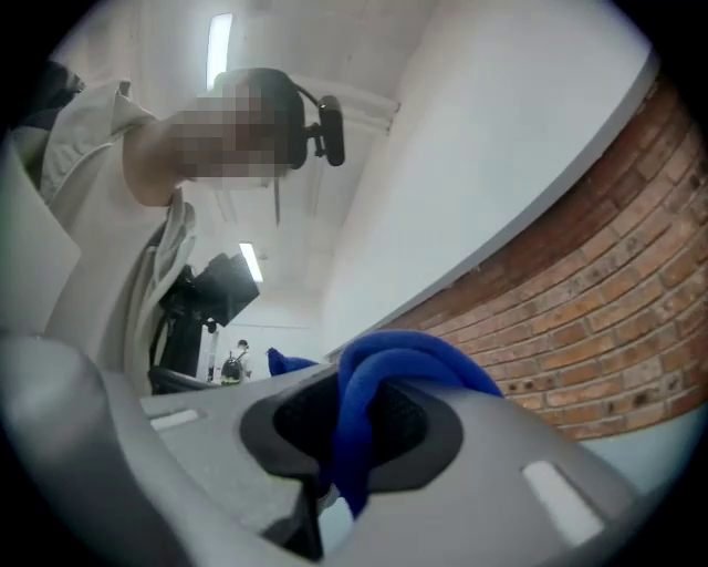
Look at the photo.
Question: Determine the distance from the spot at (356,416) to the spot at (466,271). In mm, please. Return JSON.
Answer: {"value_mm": 710}

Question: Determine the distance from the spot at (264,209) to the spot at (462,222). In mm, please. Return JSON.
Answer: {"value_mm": 2255}

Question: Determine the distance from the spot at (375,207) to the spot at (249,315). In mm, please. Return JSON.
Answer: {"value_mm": 3987}

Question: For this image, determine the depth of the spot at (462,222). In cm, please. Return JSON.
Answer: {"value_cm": 52.3}

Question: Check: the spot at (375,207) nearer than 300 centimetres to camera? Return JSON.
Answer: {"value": true}

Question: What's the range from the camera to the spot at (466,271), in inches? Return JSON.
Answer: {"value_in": 24.0}

